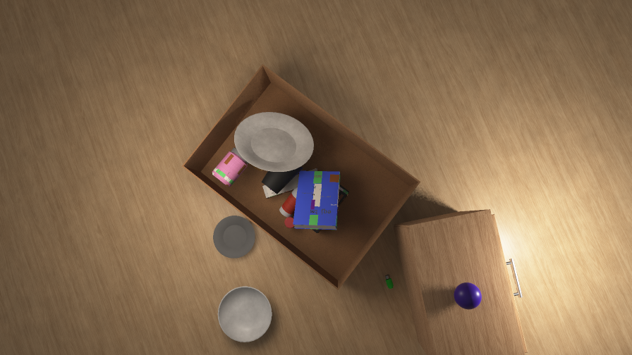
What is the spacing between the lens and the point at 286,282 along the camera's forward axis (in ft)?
4.857

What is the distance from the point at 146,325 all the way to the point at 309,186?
2.377ft

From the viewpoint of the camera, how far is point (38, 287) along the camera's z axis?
1.522 metres

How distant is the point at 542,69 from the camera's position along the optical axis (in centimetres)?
150.2

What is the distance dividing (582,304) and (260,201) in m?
1.088

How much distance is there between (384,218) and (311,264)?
29.5 centimetres

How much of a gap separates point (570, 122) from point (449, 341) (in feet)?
2.804

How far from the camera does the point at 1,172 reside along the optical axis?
156.8 cm

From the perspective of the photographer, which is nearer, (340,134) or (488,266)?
(488,266)

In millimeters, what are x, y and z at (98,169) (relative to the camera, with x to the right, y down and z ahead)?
(-754, -28, 1551)

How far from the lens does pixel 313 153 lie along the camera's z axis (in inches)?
59.58

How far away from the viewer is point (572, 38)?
150.7cm

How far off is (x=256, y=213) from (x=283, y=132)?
29.6cm

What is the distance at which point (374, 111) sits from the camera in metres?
1.519

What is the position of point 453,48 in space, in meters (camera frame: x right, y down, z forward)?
(0.468, -0.439, 1.525)

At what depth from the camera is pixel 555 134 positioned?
148.0 centimetres

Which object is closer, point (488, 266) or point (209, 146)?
point (488, 266)

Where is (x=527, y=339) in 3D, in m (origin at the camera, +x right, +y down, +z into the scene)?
(0.674, 0.515, 1.423)

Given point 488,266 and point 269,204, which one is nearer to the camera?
point 488,266

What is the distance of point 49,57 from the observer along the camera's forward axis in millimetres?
1600

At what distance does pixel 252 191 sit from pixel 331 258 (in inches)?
13.73
